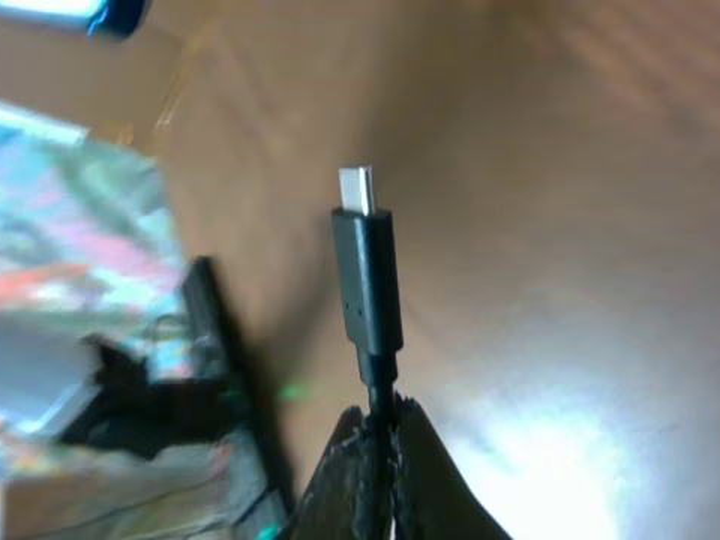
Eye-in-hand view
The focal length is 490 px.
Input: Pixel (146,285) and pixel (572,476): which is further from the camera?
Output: pixel (146,285)
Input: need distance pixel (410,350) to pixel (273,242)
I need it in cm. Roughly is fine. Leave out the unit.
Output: 22
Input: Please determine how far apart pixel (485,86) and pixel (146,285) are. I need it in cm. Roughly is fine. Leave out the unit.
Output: 94
